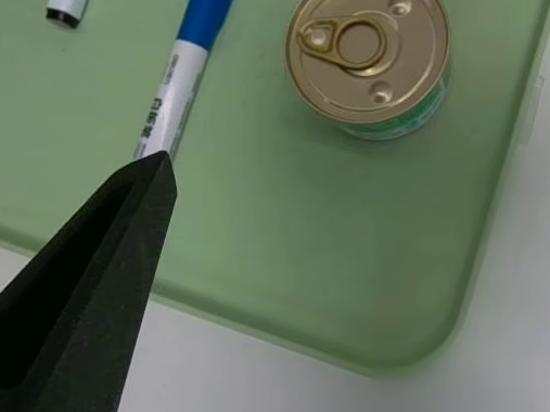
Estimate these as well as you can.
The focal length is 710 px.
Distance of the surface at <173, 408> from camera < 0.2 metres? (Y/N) N
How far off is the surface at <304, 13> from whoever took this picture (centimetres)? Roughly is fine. 28 centimetres
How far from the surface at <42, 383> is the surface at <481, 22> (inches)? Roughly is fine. 10 inches
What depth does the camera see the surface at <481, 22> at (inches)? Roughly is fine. 12 inches
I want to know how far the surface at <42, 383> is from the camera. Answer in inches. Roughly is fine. 3 inches
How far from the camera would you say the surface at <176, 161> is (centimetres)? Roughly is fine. 33 centimetres
